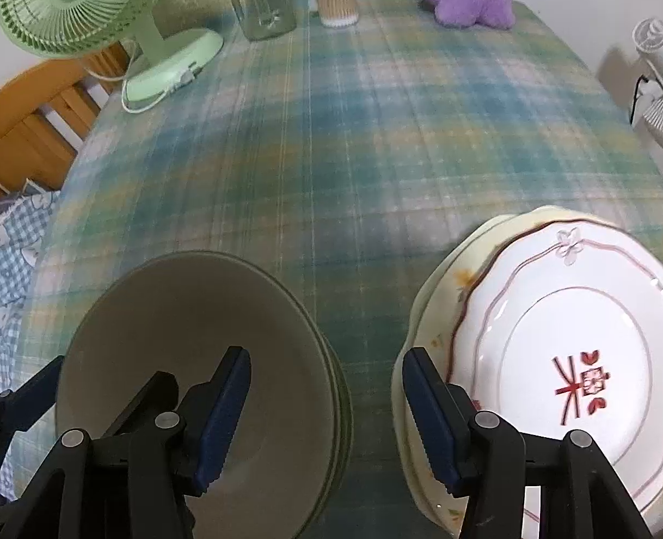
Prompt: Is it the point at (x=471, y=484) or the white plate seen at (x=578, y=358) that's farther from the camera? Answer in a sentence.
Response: In this photo, of the point at (x=471, y=484) and the white plate seen at (x=578, y=358), the more distant one is the white plate seen at (x=578, y=358).

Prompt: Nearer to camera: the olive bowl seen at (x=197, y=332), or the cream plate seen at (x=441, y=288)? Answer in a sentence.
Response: Comparing how far the olive bowl seen at (x=197, y=332) and the cream plate seen at (x=441, y=288) are from the camera, the nearer is the olive bowl.

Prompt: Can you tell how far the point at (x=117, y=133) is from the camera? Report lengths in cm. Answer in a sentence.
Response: The range from the camera to the point at (x=117, y=133) is 34.5 centimetres.

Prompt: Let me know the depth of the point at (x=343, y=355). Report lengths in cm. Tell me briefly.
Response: The depth of the point at (x=343, y=355) is 19.9 centimetres.

